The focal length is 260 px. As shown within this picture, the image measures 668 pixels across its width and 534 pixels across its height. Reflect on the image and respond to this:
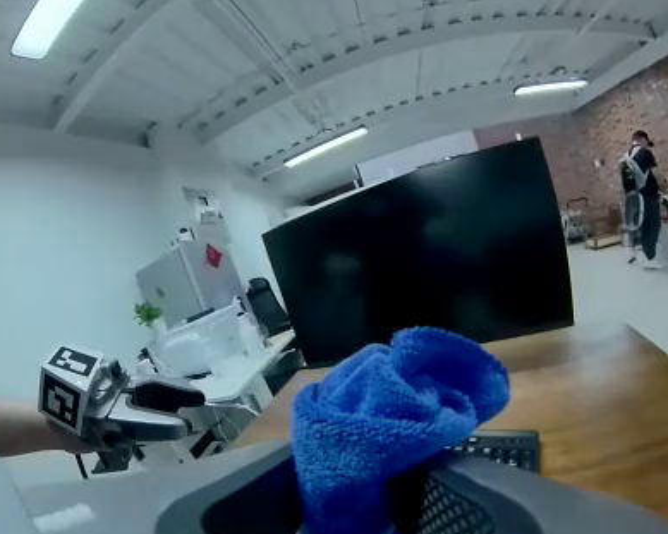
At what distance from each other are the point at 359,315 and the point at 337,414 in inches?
19.07

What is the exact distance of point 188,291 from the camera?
1.616 metres

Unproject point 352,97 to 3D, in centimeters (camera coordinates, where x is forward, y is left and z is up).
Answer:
(313.3, -20.8, 218.2)

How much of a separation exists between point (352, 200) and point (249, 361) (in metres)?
0.862

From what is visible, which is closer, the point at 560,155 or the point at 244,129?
the point at 244,129

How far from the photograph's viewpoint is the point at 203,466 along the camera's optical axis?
0.056 meters

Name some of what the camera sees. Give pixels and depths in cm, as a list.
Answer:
- cloth [378, 438]: 6.4 cm

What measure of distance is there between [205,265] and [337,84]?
250.4 cm

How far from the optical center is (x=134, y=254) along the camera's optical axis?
1.812m

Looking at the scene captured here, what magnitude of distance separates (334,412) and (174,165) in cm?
290.6

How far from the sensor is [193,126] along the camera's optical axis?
2605 mm

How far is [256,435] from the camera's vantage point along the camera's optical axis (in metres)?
0.537

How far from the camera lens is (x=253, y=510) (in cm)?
5.1

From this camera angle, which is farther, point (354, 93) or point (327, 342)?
point (354, 93)

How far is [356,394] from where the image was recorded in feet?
0.256

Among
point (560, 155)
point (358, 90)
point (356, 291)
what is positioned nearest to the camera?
point (356, 291)

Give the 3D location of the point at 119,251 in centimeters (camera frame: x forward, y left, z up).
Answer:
(169.3, 160.8, 17.8)

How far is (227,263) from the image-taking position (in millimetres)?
2010
